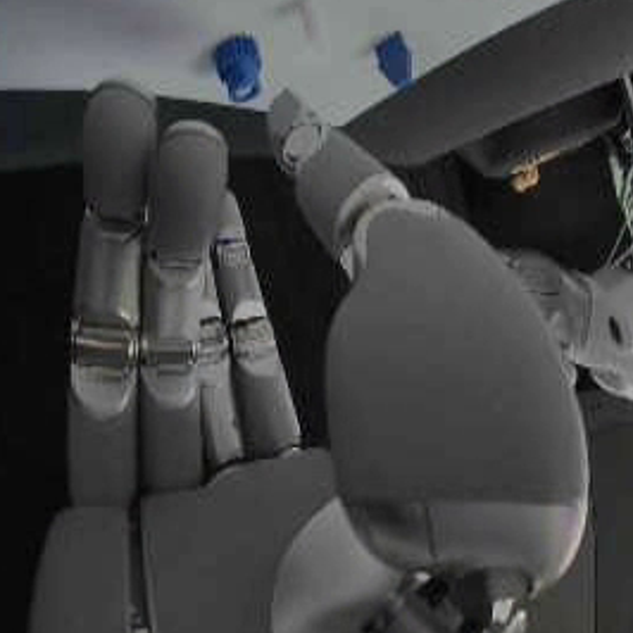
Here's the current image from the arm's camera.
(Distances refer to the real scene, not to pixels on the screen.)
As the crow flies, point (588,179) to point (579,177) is 0.10 metres.
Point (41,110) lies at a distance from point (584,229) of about 2.98 metres.
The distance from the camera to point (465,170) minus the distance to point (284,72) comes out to 2.28 metres.
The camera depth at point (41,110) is 0.11 metres.
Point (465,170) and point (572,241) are 1.03 metres apart.
